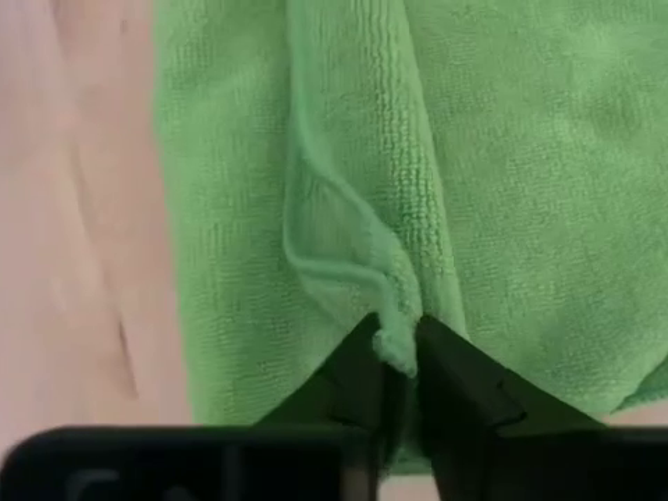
What's the z-distance of pixel (67, 255) from the camera in cm? Just the number.
16.8
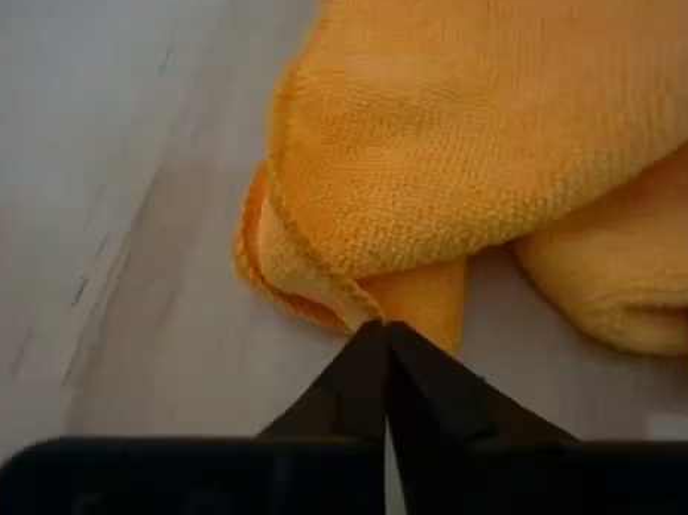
What's the z-distance of pixel (379, 220) from the camera in cm? Just the number.
10.5
